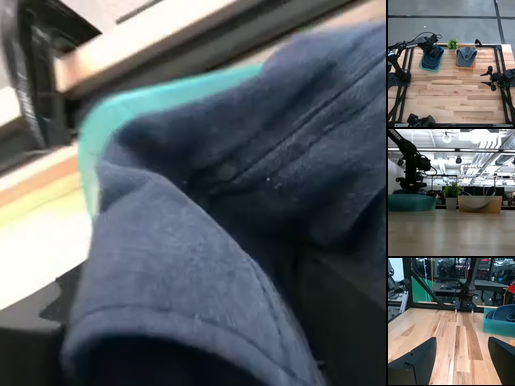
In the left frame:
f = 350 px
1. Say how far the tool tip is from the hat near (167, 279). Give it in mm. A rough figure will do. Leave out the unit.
45
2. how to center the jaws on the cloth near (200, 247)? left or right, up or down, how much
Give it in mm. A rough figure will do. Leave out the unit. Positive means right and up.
[-8, +20]
